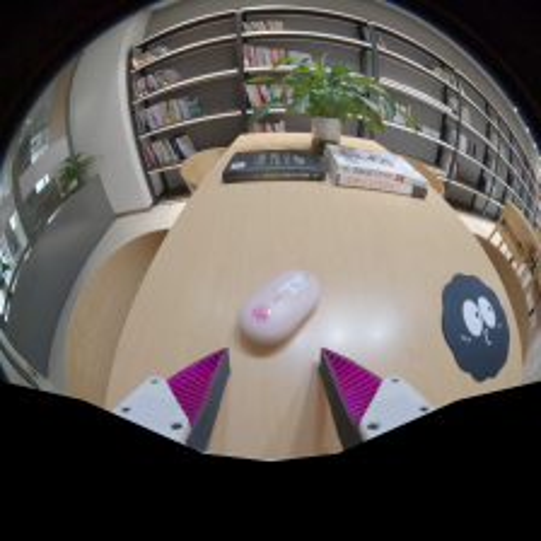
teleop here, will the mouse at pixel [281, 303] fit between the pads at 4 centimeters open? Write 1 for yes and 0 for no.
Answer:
0
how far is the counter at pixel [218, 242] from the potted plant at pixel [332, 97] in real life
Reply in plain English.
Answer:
Taking depth into account, the potted plant at pixel [332, 97] and the counter at pixel [218, 242] are 46.2 centimeters apart.
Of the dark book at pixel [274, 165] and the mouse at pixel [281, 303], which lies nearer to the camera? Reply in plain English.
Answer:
In the comparison between the dark book at pixel [274, 165] and the mouse at pixel [281, 303], the closer to the camera is the mouse.
